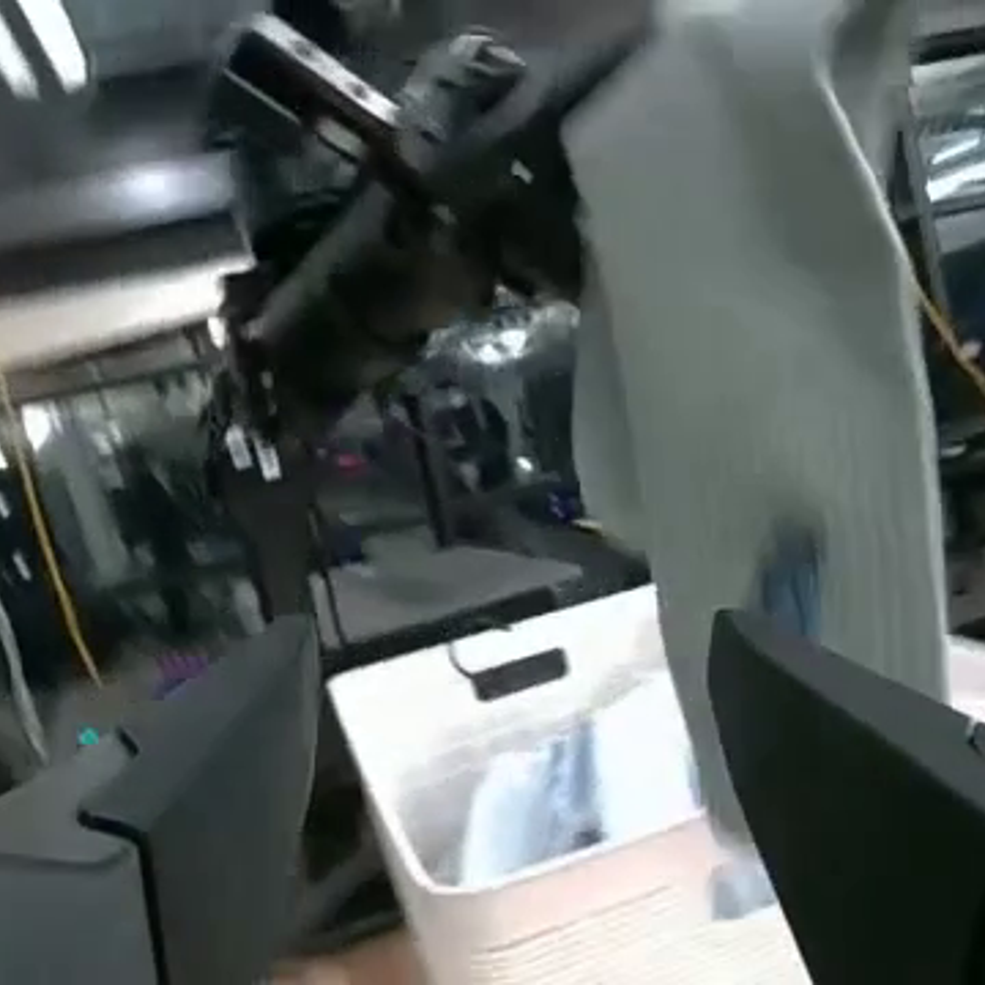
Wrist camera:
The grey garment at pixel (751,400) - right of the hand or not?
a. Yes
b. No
a.
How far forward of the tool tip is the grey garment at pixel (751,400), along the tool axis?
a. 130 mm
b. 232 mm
a.
